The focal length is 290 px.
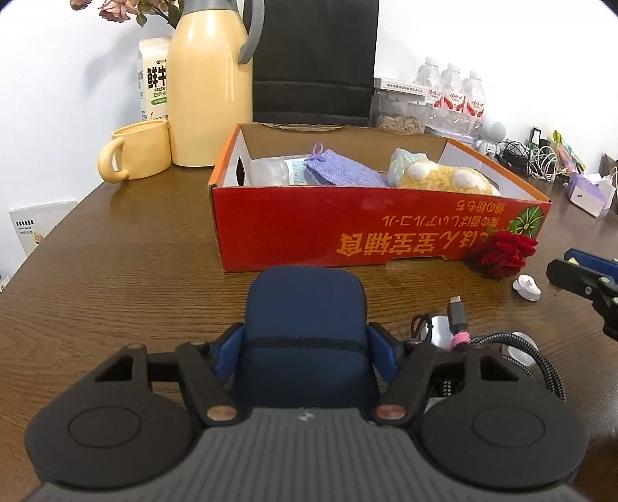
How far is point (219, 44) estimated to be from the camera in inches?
12.02

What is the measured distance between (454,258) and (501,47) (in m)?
0.712

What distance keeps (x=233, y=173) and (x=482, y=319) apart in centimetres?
23.8

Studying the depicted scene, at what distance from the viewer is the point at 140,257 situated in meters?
0.226

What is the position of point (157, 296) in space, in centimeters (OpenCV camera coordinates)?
(-11.0, 2.8, 19.1)

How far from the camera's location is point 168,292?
0.641 feet

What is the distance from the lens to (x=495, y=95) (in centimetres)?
56.0

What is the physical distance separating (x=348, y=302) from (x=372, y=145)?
32.6cm

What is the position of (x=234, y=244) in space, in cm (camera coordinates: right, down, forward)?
(-5.1, -1.0, 19.8)

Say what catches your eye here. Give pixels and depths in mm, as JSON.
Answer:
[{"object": "navy zip pouch", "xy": [305, 301], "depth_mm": 133}, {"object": "red cardboard box", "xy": [347, 243], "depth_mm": 211}, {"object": "white cap", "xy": [525, 287], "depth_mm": 203}, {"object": "yellow jug", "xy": [209, 85], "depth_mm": 334}, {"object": "lilac knitted bag", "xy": [340, 172], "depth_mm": 281}, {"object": "yellow mug", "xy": [135, 154], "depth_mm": 351}]

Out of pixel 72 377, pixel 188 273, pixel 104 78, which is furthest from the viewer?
pixel 104 78

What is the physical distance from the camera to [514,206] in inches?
8.26

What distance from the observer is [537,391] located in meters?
0.054

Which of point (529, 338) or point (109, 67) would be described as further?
point (109, 67)

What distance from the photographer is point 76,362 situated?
13.5 cm

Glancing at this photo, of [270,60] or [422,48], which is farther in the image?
[422,48]

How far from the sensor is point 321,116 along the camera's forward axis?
50.4 cm

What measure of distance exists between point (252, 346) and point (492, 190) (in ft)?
0.824
